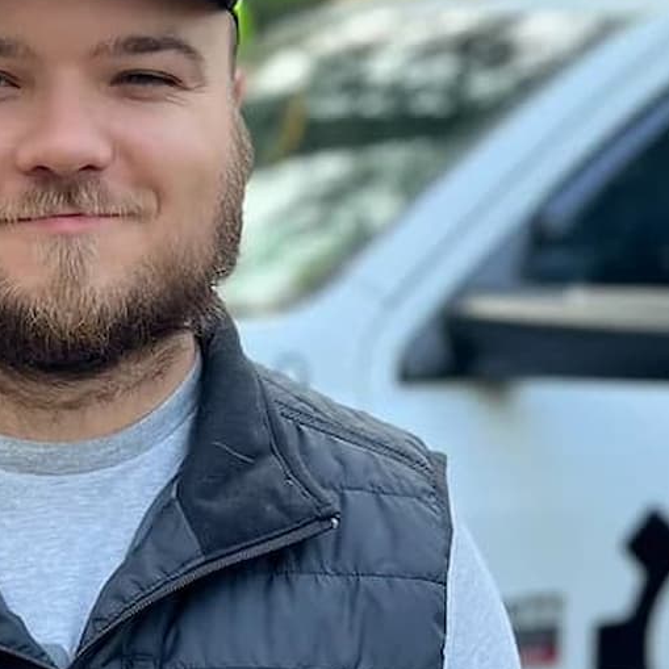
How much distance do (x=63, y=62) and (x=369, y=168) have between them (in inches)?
79.5

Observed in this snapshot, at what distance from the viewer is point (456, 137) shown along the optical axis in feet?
11.4

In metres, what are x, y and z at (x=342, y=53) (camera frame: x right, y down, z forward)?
(0.01, -0.52, 4.07)

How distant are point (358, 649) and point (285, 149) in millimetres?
2371

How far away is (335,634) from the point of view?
5.16 feet

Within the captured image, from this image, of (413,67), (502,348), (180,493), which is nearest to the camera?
(180,493)

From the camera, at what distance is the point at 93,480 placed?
63.3 inches

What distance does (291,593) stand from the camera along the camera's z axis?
1.59m

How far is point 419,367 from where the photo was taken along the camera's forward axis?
3.16 meters

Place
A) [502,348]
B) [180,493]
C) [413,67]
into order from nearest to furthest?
[180,493] < [502,348] < [413,67]

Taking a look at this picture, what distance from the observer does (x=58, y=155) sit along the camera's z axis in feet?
4.99

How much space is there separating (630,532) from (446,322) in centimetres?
42

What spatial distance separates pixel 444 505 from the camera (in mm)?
1695

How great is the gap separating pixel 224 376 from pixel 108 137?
0.23 meters

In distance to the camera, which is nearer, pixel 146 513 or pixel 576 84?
pixel 146 513

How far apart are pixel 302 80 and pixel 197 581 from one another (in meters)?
2.63

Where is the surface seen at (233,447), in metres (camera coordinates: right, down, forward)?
(-0.08, 0.08, 1.61)

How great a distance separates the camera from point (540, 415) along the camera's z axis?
3198 mm

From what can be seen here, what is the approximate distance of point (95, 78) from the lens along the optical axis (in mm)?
1571

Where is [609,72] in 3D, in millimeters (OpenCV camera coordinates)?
(426, -405, 3440)

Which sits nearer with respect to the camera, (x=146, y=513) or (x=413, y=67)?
(x=146, y=513)

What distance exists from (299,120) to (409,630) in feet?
7.94
